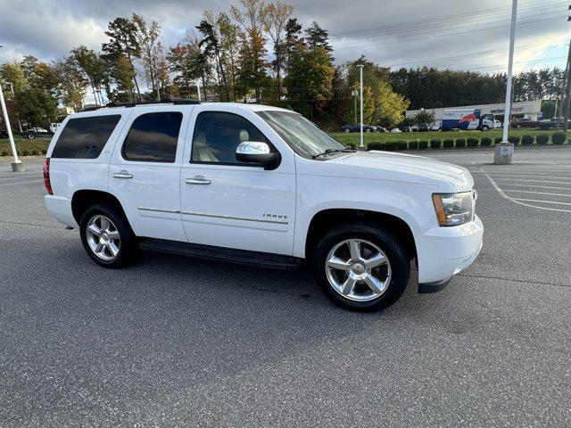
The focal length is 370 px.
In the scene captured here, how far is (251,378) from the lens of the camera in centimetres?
256

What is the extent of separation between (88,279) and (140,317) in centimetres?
139

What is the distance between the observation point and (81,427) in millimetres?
2156

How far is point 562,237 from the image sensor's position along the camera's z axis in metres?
5.40

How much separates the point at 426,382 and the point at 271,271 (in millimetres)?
2382

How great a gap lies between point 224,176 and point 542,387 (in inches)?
118

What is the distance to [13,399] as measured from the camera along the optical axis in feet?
7.87

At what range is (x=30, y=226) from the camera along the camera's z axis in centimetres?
699

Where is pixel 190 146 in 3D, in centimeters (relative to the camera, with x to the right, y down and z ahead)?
(-101, -71, 390)

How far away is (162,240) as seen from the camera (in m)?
4.31

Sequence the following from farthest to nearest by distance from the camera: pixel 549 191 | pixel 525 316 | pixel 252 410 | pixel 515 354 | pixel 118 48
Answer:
pixel 118 48 → pixel 549 191 → pixel 525 316 → pixel 515 354 → pixel 252 410

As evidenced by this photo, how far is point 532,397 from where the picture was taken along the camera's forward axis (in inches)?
90.2

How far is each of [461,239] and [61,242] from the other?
5.88m

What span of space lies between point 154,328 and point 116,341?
1.06ft

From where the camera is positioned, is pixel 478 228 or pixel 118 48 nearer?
pixel 478 228

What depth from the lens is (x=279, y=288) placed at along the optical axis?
159 inches

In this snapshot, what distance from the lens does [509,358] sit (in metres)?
2.69

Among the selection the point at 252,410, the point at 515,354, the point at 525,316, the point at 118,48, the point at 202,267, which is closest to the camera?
the point at 252,410

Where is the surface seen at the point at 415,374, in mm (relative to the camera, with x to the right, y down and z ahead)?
(906, 1118, 2566)

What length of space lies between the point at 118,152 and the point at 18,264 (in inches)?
88.9

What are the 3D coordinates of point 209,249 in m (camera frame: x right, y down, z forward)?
(-0.83, 0.38, 3.98)

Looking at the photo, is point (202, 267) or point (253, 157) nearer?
point (253, 157)

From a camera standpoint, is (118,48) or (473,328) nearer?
(473,328)
